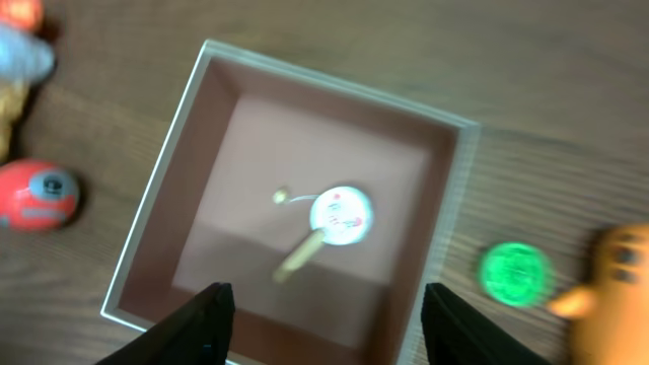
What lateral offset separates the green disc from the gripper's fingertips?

6.3 inches to the right

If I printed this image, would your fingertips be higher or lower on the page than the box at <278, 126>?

Lower

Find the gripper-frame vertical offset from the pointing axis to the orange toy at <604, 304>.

4.8 inches down

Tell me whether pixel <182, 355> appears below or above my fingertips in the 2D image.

Below

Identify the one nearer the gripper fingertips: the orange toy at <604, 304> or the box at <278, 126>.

The box

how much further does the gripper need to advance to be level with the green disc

Around 5.7 inches

